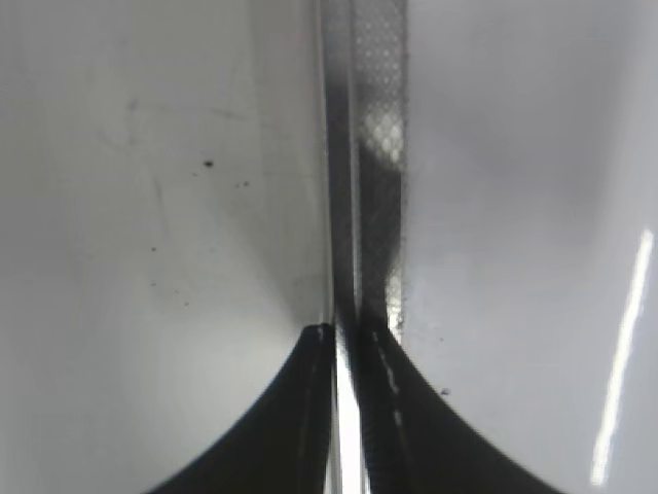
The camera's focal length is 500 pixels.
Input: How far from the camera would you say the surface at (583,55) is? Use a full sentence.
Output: The camera sees the surface at (583,55) at a depth of 11.0 cm.
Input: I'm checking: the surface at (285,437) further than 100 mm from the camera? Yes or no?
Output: no
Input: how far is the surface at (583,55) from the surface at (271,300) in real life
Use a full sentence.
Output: The distance from the surface at (271,300) to the surface at (583,55) is 9.0 cm.
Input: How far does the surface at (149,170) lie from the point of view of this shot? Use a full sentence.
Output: The depth of the surface at (149,170) is 11.2 cm.
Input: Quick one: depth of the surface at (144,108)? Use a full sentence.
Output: The z-distance from the camera to the surface at (144,108) is 10.7 cm.
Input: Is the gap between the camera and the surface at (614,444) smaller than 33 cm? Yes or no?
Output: yes
